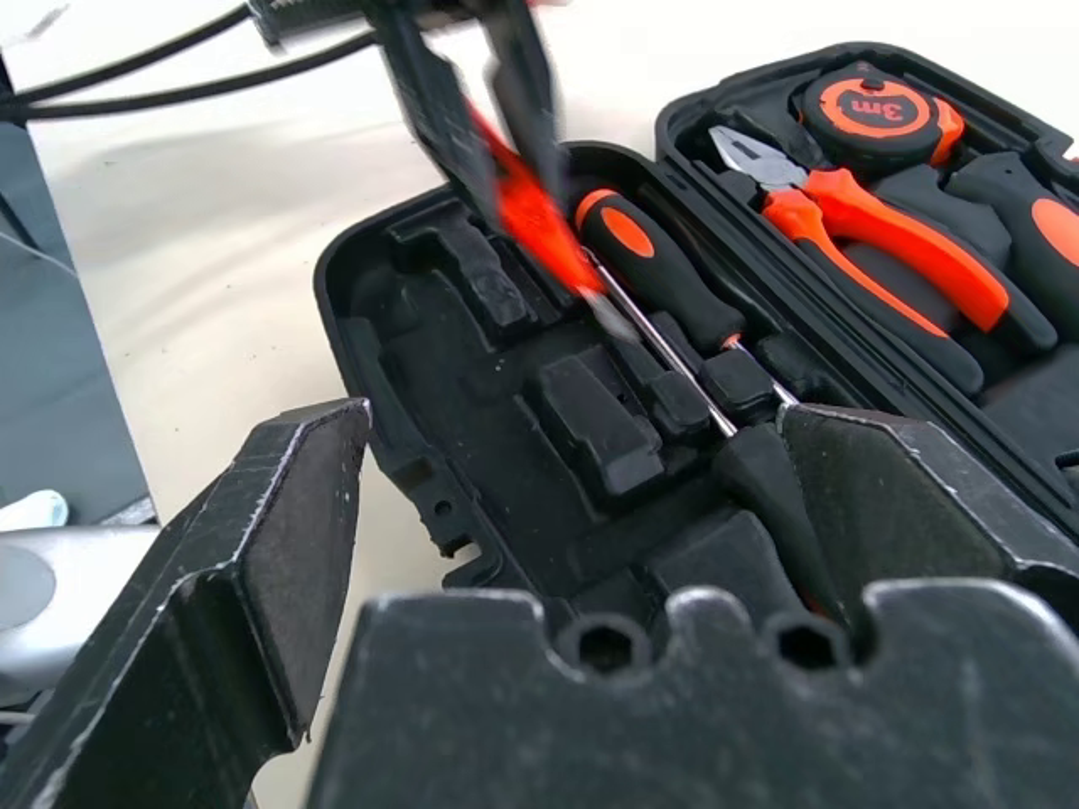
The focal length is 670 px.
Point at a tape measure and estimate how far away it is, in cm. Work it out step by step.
Location: (870, 122)
Edge pixels: (806, 90), (945, 159)
Size in pixels = √((945 − 806)² + (159 − 90)²) = 155 px
Physical size ≈ 6.4 cm
Depth = focal length × physical size / size in pixels = 670 × 6.4 / 155 = 27.7 cm
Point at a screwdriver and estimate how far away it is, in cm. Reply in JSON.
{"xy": [616, 228], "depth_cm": 24.7}
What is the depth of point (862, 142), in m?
0.269
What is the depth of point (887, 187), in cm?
25.8
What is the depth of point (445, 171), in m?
0.204
